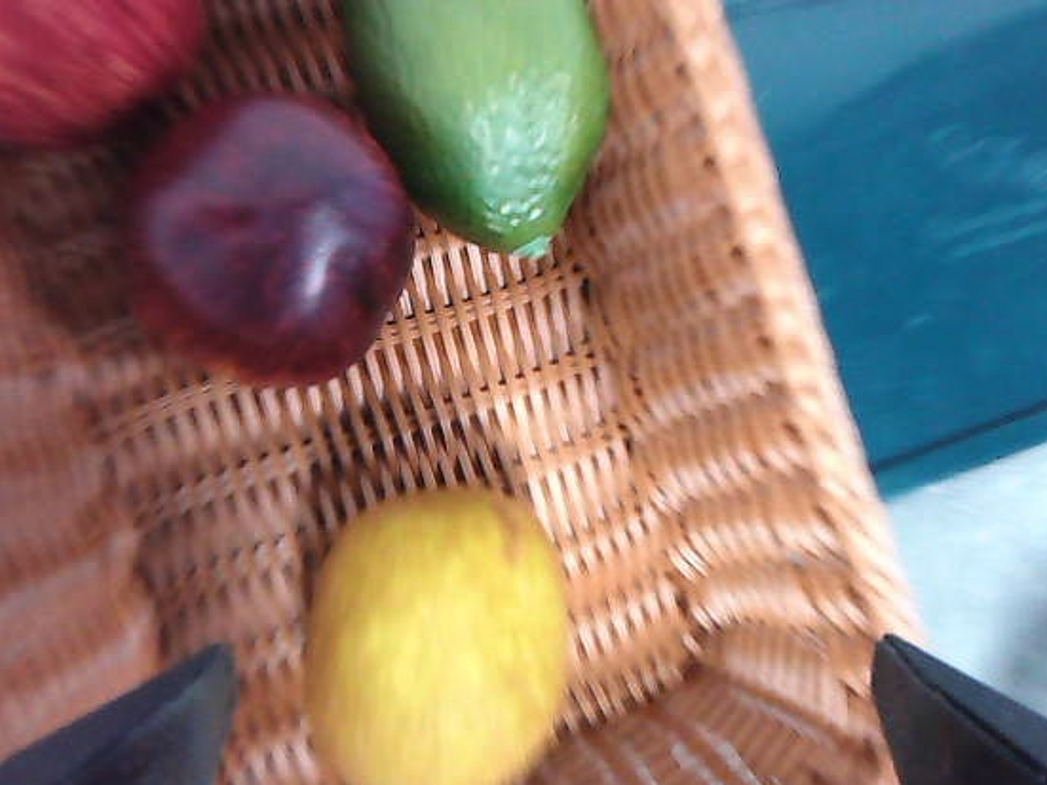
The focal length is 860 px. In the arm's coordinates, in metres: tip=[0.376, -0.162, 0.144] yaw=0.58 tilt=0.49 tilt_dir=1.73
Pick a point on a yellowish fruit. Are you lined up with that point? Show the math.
Yellowish fruit: pixel (436, 647)
Going straight down, the gripper lands at: (502, 623)
Error right in the picture ≈ -0.014 m
Error up in the picture ≈ -0.004 m
Picture right, in the arm's axes = (cos(yaw), sin(yaw)) = (cos(0.58), sin(0.58)) = (0.836, 0.548)
Picture up, in the arm's axes = (-sin(yaw), cos(yaw)) = (-0.548, 0.836)
Move = error right × picture right + error up × picture up = -0.014 × (0.836, 0.548) + (-0.004) × (-0.548, 0.836) = (-0.010, -0.011) m
Goal = tip + move = (0.376, -0.162) + (-0.010, -0.011) = (0.366, -0.173) m
Distance to move = √((-0.010)² + (-0.011)²) = 0.015 m
Lined up (within 0.02 m)? 0.015 < 0.02, so yes
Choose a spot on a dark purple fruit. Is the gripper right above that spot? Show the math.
Dark purple fruit: pixel (274, 232)
Going straight down, the gripper lands at: (502, 623)
Error right in the picture ≈ -0.046 m
Error up in the picture ≈ 0.076 m
Picture right, in the arm's axes = (cos(yaw), sin(yaw)) = (cos(0.58), sin(0.58)) = (0.836, 0.548)
Picture up, in the arm's axes = (-sin(yaw), cos(yaw)) = (-0.548, 0.836)
Move = error right × picture right + error up × picture up = -0.046 × (0.836, 0.548) + 0.076 × (-0.548, 0.836) = (-0.080, 0.038) m
Goal = tip + move = (0.376, -0.162) + (-0.080, 0.038) = (0.296, -0.124) m
Distance to move = √((-0.080)² + 0.038²) = 0.089 m
Lined up (within 0.02 m)? 0.089 ≥ 0.02, so no
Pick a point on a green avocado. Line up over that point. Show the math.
Green avocado: pixel (483, 105)
Going straight down, the gripper lands at: (502, 623)
Error right in the picture ≈ -0.005 m
Error up in the picture ≈ 0.110 m
Picture right, in the arm's axes = (cos(yaw), sin(yaw)) = (cos(0.58), sin(0.58)) = (0.836, 0.548)
Picture up, in the arm's axes = (-sin(yaw), cos(yaw)) = (-0.548, 0.836)
Move = error right × picture right + error up × picture up = -0.005 × (0.836, 0.548) + 0.110 × (-0.548, 0.836) = (-0.064, 0.089) m
Goal = tip + move = (0.376, -0.162) + (-0.064, 0.089) = (0.312, -0.073) m
Distance to move = √((-0.064)² + 0.089²) = 0.110 m
Lined up already (within 0.02 m)? 0.110 ≥ 0.02, so no
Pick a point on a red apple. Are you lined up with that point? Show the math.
Red apple: pixel (50, 57)
Going straight down, the gripper lands at: (502, 623)
Error right in the picture ≈ -0.087 m
Error up in the picture ≈ 0.108 m
Picture right, in the arm's axes = (cos(yaw), sin(yaw)) = (cos(0.58), sin(0.58)) = (0.836, 0.548)
Picture up, in the arm's axes = (-sin(yaw), cos(yaw)) = (-0.548, 0.836)
Move = error right × picture right + error up × picture up = -0.087 × (0.836, 0.548) + 0.108 × (-0.548, 0.836) = (-0.132, 0.043) m
Goal = tip + move = (0.376, -0.162) + (-0.132, 0.043) = (0.244, -0.119) m
Distance to move = √((-0.132)² + 0.043²) = 0.139 m
Lined up (within 0.02 m)? 0.139 ≥ 0.02, so no
